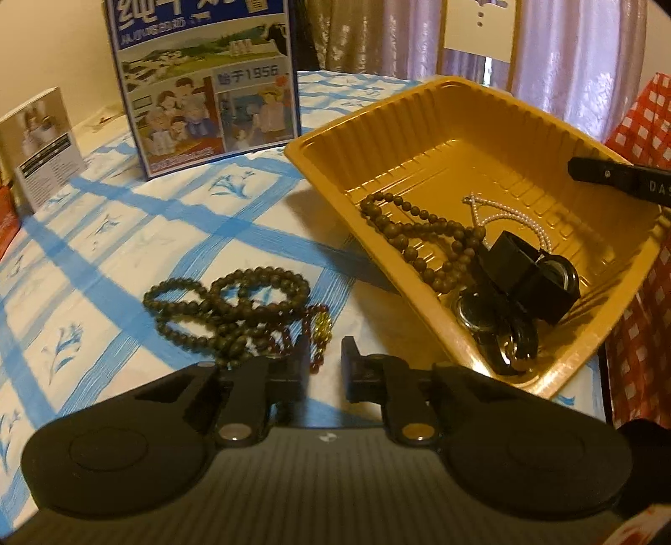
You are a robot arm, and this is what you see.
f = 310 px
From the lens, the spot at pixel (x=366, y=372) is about 96 millimeters away.
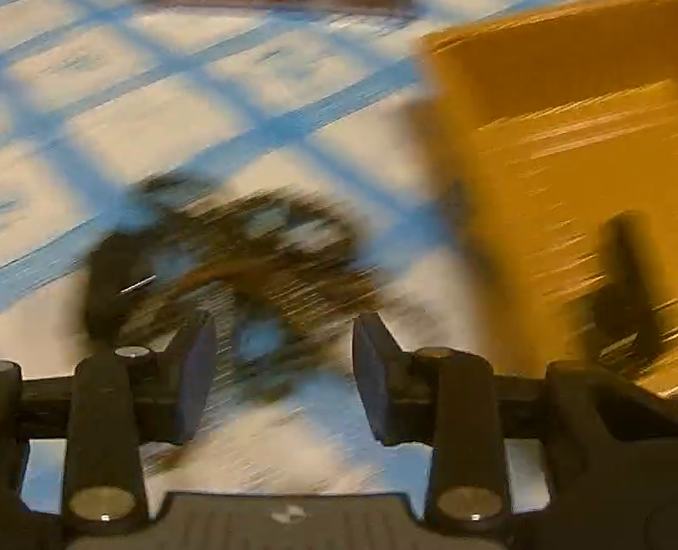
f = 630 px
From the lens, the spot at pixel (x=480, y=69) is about 384 millimeters away.
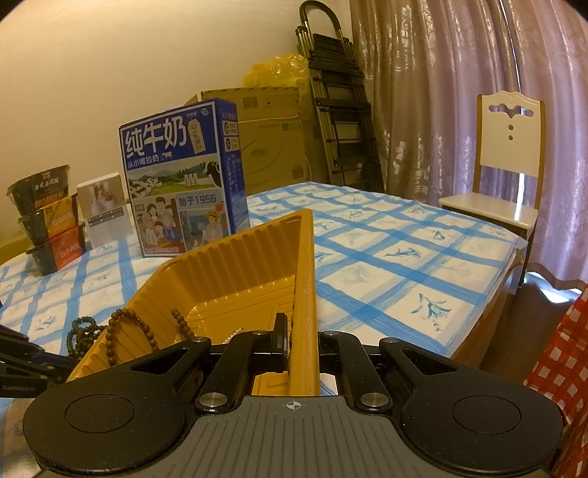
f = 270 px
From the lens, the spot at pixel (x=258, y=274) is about 331 millimeters away.
